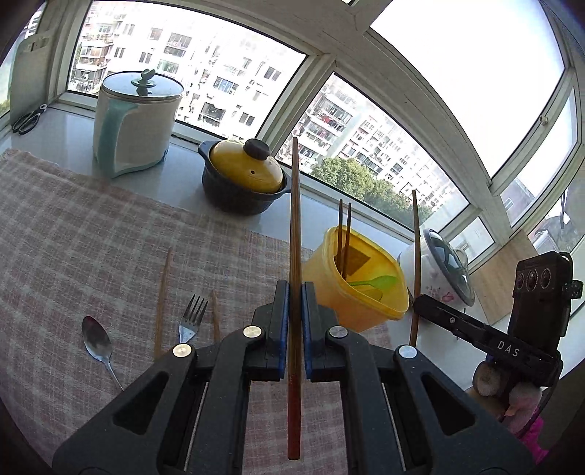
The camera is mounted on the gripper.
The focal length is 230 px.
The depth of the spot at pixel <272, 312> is 9.2cm.
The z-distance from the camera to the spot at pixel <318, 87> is 42.4cm.
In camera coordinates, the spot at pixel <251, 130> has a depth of 52.2cm.
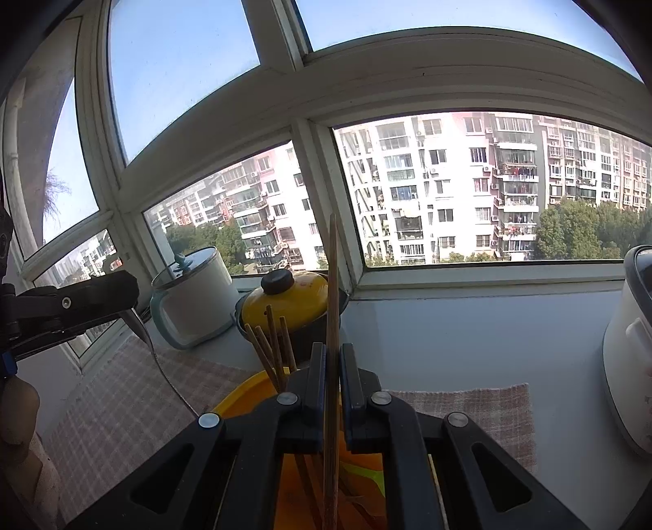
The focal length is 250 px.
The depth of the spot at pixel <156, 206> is 62.4cm.
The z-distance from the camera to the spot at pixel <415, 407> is 25.3cm.
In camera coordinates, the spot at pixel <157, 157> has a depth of 45.0cm.
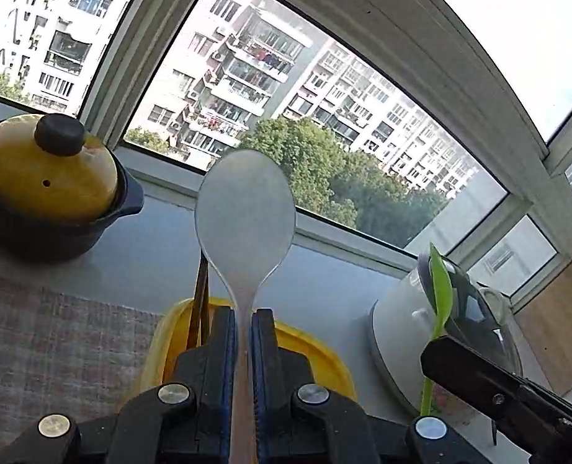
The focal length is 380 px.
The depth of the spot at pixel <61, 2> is 33.8cm.
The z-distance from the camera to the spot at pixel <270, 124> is 55.7cm.
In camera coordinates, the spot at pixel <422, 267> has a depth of 53.1cm.
